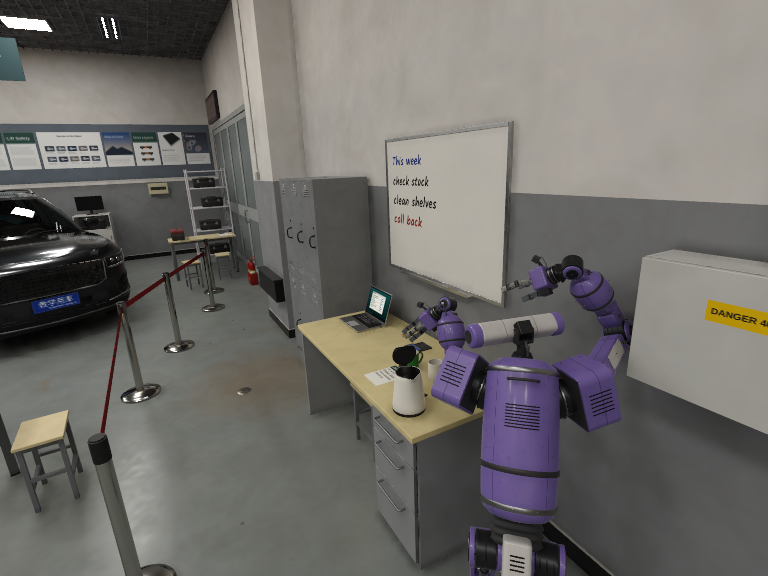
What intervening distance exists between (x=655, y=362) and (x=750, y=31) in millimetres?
967

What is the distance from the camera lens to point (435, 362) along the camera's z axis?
2.293 m

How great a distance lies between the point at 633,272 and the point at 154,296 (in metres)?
6.956

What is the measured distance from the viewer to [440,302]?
6.159 ft

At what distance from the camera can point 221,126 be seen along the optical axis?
8685 millimetres

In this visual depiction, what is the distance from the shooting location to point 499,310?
2209 millimetres

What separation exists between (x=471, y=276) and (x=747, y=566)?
154.6 centimetres

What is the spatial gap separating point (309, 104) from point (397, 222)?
1928 mm

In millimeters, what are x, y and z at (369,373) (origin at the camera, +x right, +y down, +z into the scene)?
(-81, 480, 2355)

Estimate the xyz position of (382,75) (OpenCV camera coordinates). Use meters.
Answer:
(-0.010, -1.434, 2.831)

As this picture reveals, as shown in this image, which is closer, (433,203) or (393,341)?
(433,203)

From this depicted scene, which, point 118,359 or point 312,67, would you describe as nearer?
point 312,67

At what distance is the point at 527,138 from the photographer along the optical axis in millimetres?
1861

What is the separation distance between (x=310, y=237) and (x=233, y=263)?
5821mm

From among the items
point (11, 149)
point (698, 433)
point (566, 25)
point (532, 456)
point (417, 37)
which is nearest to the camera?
point (532, 456)

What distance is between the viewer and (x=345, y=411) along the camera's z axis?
3.359m

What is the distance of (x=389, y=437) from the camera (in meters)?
1.939

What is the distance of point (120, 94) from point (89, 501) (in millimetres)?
9219

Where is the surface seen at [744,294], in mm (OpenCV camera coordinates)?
(950, 17, 1105)

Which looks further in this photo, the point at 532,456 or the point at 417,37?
the point at 417,37

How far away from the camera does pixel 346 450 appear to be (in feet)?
9.503

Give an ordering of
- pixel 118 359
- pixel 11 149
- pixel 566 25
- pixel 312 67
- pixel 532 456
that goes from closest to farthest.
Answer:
pixel 532 456 → pixel 566 25 → pixel 312 67 → pixel 118 359 → pixel 11 149

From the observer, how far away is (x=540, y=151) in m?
1.812
